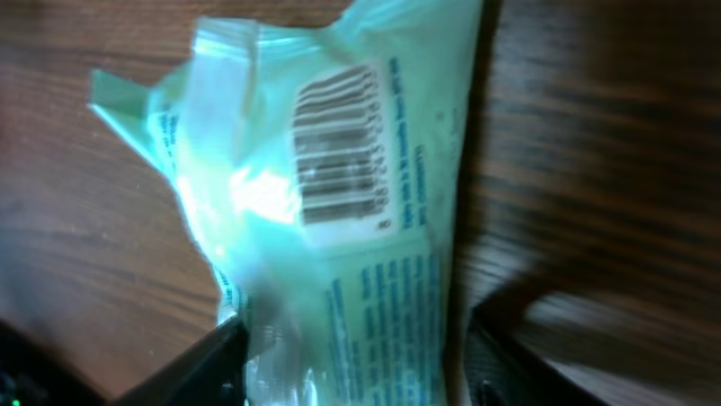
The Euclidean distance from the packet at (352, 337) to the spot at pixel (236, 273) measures 2.9 cm.
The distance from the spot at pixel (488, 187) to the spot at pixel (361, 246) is 3.1 cm.
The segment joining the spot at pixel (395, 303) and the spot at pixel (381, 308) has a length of 0.3 cm.
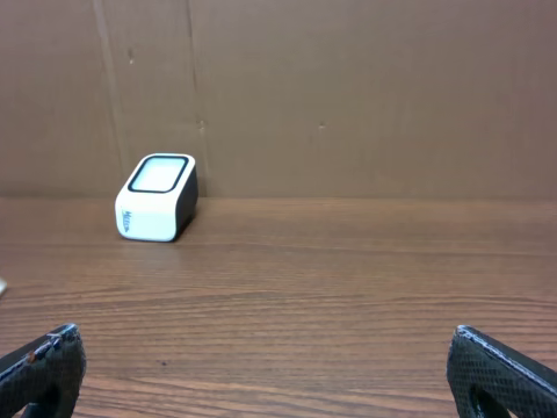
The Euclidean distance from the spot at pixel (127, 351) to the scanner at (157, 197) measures 21.8 cm.
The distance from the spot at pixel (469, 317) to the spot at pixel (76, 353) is 36.6 cm.
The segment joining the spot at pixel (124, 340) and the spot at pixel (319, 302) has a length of 19.2 cm.
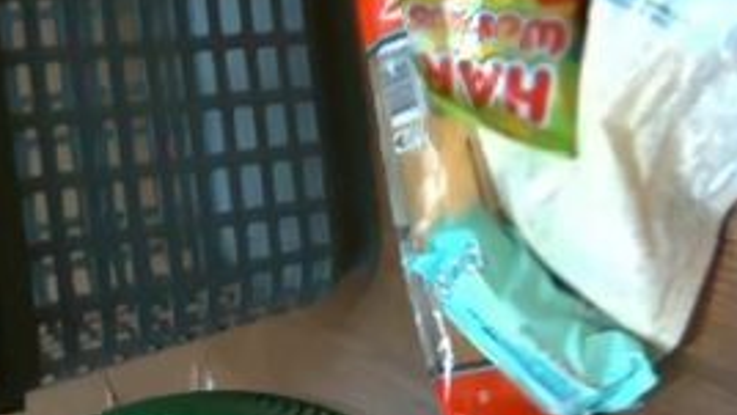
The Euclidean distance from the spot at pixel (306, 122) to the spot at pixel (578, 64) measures 23.5 cm.
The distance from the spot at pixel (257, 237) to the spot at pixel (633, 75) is 28.0 cm.
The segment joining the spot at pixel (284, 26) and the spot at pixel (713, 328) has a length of 31.0 cm.
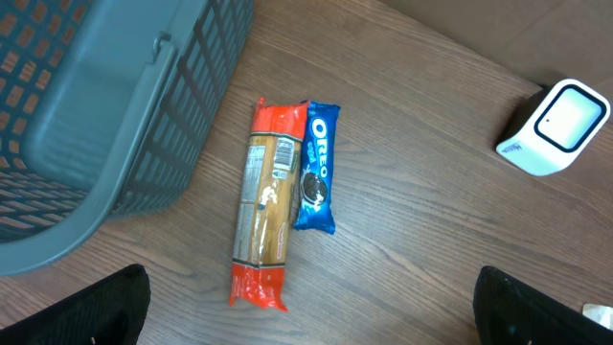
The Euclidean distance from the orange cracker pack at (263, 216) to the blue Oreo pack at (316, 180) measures 9.0 cm.
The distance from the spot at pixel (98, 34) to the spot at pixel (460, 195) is 62.2 cm.
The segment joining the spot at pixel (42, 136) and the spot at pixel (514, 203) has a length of 72.6 cm.
